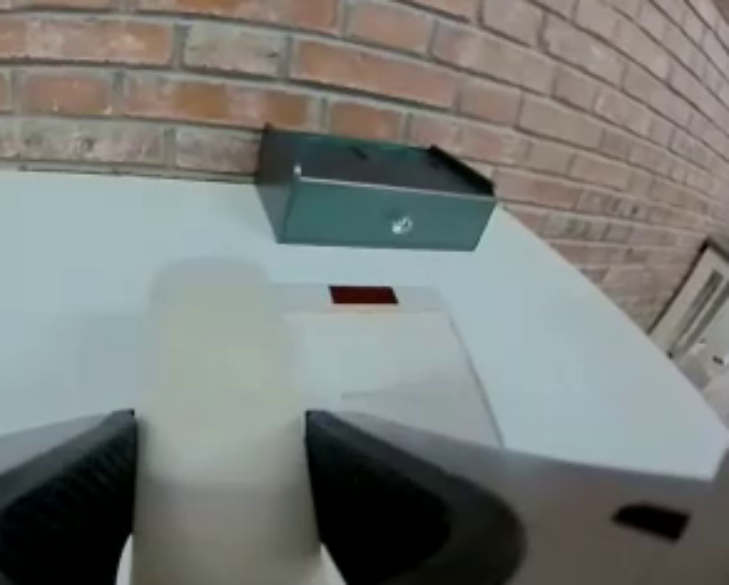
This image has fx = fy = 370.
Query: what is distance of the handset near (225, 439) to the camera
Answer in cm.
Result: 8.9
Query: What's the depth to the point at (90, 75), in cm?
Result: 27.9
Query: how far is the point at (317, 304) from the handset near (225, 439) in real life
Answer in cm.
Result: 10.0
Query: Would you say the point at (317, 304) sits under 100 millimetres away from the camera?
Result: No
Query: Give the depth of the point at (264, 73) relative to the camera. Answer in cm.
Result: 36.6
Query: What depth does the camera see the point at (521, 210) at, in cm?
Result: 68.7
